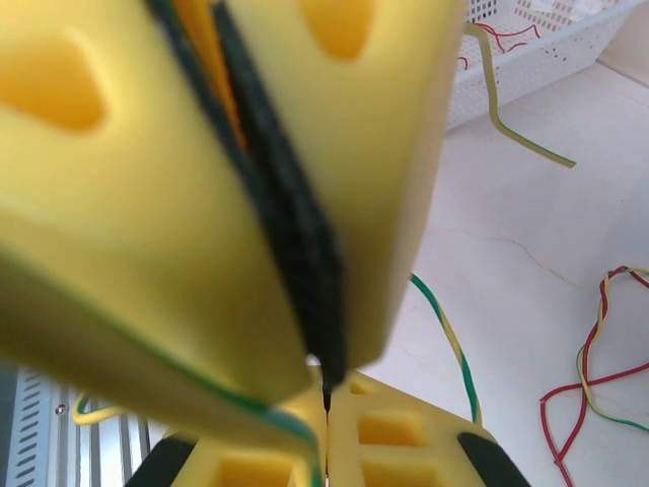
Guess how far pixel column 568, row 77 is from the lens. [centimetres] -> About 55.4 cm.
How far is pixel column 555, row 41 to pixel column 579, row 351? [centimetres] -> About 33.9 cm.
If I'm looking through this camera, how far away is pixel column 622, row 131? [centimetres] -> About 47.9 cm.
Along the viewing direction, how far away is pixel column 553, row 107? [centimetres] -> About 52.7 cm.
